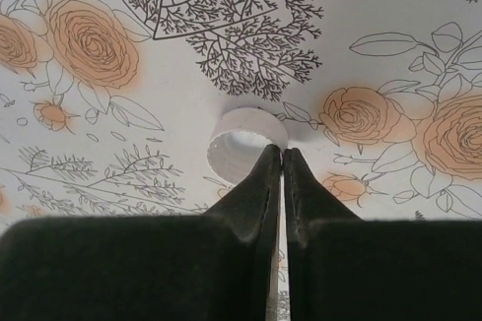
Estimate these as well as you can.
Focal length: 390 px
Question: Is the white cap right of the gripper or left of it? Reply in plain English.
Answer: To line up with the white cap, the gripper must shift left.

